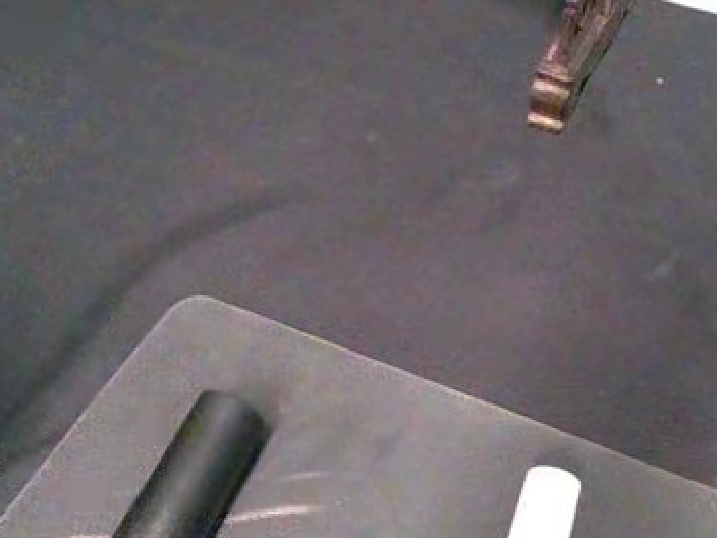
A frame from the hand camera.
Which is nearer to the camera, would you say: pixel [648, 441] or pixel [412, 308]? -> pixel [648, 441]
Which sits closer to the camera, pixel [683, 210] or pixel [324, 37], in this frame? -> pixel [683, 210]
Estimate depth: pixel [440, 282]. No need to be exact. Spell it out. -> twenty-five centimetres
